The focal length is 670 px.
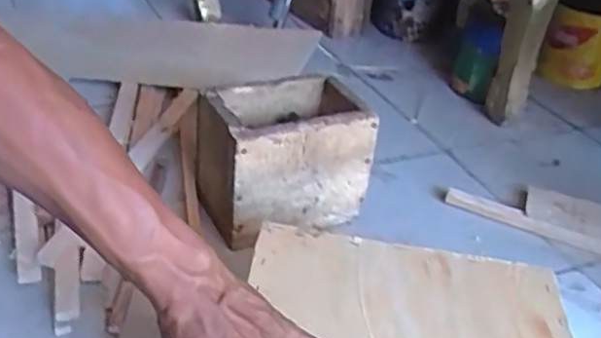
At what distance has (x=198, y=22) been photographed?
1.360 meters

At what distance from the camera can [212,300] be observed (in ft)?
1.507

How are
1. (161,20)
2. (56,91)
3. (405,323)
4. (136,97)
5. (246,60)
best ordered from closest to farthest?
(56,91)
(405,323)
(136,97)
(246,60)
(161,20)

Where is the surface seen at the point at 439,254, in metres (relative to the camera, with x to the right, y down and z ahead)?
(0.130, 0.080, 0.628)

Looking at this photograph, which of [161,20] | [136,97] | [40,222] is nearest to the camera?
[40,222]

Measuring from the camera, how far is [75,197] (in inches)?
16.65

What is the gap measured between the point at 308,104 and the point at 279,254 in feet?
1.046

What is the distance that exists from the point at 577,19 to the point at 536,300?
33.74 inches

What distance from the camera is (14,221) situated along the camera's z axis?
80.4cm

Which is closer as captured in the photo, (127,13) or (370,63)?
(370,63)

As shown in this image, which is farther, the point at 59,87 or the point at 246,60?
the point at 246,60

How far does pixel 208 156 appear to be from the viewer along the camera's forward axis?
0.824 m

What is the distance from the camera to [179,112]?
3.211ft

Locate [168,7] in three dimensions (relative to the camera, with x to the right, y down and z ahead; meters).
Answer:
(-0.280, -0.343, 1.402)

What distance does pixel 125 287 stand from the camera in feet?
2.447

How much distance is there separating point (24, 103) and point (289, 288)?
283mm

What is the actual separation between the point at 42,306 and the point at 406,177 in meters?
0.544

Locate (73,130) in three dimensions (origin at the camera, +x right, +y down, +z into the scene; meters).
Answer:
(-0.144, -0.025, 0.418)

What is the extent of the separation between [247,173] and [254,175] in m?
0.012

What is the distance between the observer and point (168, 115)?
0.996 m

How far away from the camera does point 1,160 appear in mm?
407

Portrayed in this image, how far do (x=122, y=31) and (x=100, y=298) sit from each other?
79.4 centimetres

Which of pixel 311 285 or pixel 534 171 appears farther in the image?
pixel 534 171
